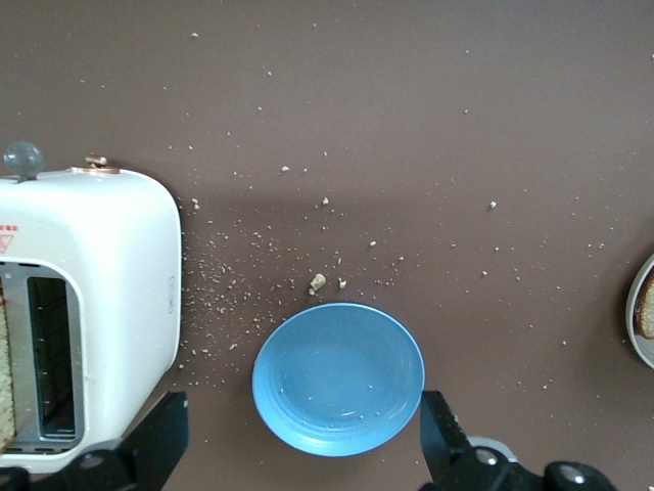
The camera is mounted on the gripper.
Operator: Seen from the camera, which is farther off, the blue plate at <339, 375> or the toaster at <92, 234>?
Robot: The blue plate.
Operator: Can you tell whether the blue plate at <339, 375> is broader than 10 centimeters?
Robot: Yes.
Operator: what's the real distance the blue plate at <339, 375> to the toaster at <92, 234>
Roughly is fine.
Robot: About 31 centimeters.
